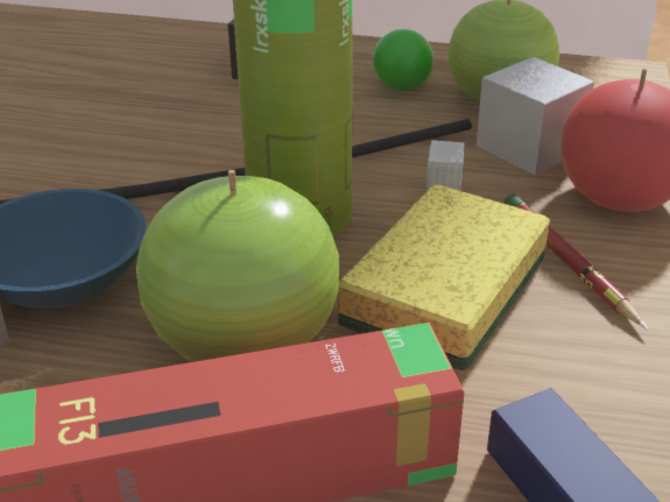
d(the can at pixel column 297, row 75, pixel column 460, row 126) - 17.8 cm
the block at pixel column 445, row 164 camera distance - 47.8 cm
the can at pixel column 297, row 75 camera depth - 40.6 cm
the box at pixel column 182, row 443 z-depth - 29.9 cm
line length the box at pixel column 182, row 443 to the block at pixel column 445, row 164 - 23.3 cm
closer to viewer pixel column 460, row 126 vs pixel column 258, row 127 - pixel column 258, row 127
pixel column 233, row 309 range from camera - 34.5 cm
